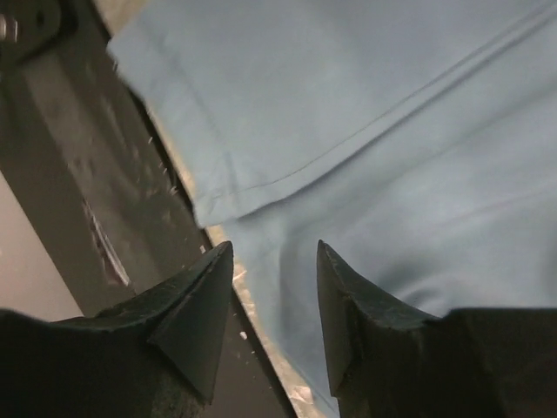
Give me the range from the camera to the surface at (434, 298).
18.0 cm.
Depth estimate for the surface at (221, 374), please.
23.8 cm.
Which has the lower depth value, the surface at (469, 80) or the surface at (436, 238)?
The surface at (469, 80).
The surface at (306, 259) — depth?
19.7 cm.
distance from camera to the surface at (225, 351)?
23.2 cm.
